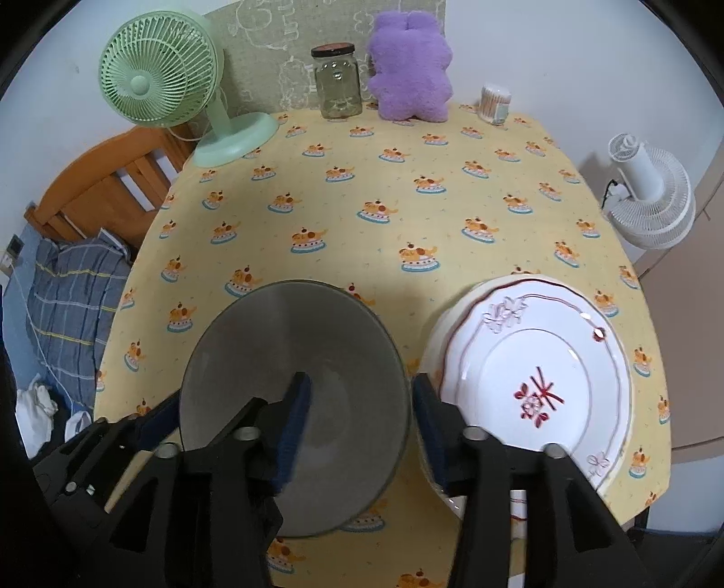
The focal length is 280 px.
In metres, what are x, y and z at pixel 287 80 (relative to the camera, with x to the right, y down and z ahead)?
(-0.142, -0.450, 0.396)

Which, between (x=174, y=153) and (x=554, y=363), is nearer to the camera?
(x=554, y=363)

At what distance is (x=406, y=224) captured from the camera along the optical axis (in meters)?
0.29

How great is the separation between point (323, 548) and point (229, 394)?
0.15 meters

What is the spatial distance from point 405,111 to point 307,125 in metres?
0.17

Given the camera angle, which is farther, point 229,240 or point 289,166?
point 289,166

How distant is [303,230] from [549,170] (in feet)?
1.26

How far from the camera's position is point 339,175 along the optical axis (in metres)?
0.33

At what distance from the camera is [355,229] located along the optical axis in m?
0.29

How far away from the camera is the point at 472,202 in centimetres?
29.5

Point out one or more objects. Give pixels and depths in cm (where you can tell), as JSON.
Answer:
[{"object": "green fan", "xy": [172, 91]}, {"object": "grey bowl", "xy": [343, 400], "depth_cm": 13.6}, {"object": "yellow tabletop", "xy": [407, 190], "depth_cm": 31.0}]

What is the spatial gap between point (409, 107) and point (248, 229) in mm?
321

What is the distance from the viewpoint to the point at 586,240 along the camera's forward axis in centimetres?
26.4

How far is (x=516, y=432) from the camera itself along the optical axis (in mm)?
166

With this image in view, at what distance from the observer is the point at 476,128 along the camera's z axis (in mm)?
377

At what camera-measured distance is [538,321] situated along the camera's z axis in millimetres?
191

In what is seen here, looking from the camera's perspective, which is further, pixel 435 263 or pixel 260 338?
pixel 435 263

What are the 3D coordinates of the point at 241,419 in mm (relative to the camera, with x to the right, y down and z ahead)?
(-52, 49, 109)
